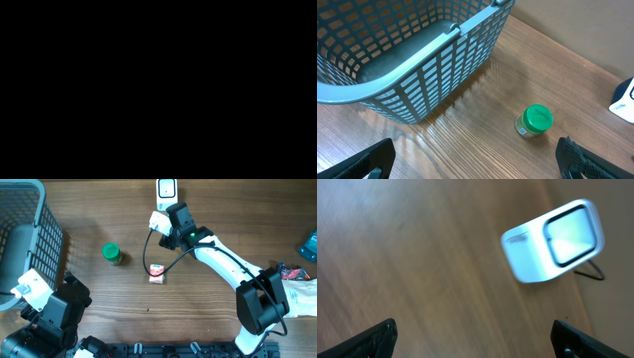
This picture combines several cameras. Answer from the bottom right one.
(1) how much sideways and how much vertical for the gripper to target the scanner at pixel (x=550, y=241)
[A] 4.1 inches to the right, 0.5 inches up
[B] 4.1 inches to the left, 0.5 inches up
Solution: A
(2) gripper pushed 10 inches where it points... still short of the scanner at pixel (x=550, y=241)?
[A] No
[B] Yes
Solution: A
